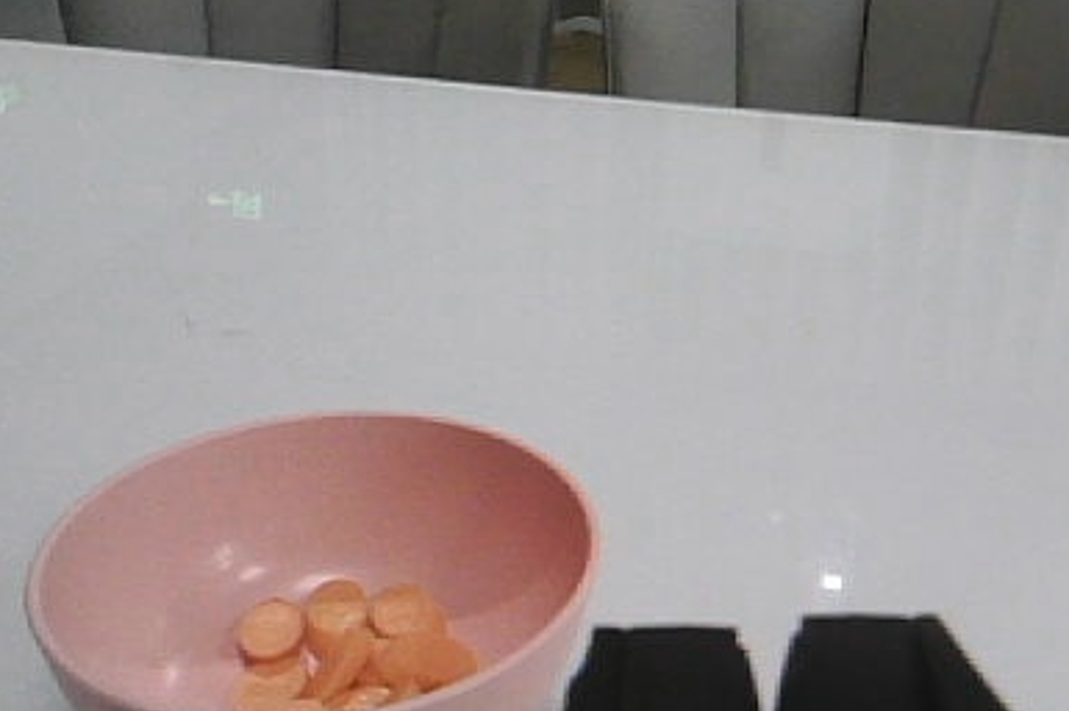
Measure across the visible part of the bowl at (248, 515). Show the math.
Actual size ~ 12.2 cm
Edges: (29, 617), (578, 617)
Size in pixels = 578 - 29 = 549 px
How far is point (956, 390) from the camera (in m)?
0.571
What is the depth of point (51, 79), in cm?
86.7
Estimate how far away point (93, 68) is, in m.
0.892
